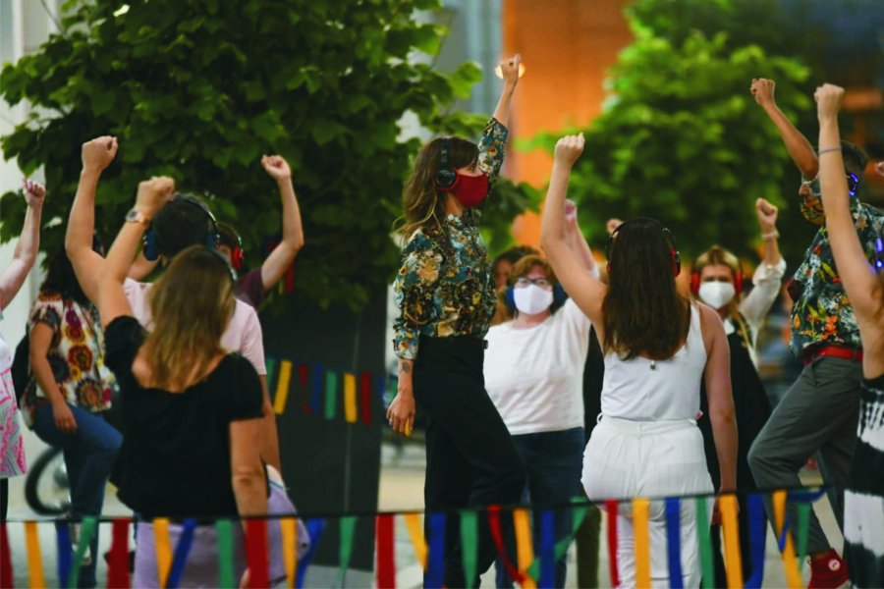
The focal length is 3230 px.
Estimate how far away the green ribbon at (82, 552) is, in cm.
1119.5
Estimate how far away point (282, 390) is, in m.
20.03
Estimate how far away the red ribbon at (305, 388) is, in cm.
2045.3
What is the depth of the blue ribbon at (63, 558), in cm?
1123.4
